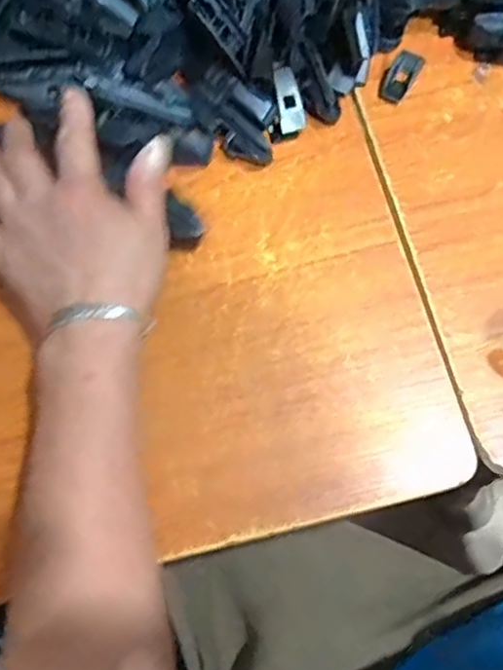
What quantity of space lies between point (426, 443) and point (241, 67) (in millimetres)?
273

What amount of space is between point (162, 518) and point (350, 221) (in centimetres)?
22.5

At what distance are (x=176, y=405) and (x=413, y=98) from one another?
0.881ft

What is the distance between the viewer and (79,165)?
37.4 centimetres

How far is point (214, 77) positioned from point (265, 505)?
281 millimetres

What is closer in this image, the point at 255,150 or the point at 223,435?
the point at 223,435

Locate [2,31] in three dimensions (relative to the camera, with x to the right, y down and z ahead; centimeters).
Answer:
(-17.1, -20.7, 43.3)

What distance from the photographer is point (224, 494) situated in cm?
36.1

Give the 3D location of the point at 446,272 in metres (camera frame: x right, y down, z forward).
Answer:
(0.124, -0.039, 0.406)

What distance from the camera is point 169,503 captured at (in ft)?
1.169

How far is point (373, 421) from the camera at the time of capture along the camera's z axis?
37.7cm

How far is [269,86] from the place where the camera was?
42.7 centimetres

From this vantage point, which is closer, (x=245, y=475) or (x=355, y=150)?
(x=245, y=475)

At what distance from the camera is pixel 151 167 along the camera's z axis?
0.368 metres

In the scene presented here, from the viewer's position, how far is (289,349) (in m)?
0.389

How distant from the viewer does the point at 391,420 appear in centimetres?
37.7

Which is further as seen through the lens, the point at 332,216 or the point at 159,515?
the point at 332,216

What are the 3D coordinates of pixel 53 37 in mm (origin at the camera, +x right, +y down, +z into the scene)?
(-134, -199, 426)

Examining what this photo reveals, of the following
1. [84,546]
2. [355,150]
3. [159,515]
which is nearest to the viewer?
[84,546]

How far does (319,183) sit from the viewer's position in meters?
0.428

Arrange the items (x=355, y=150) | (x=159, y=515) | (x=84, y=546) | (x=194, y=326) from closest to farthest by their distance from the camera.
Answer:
(x=84, y=546)
(x=159, y=515)
(x=194, y=326)
(x=355, y=150)

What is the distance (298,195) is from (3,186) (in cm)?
18.8

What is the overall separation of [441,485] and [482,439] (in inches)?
1.47
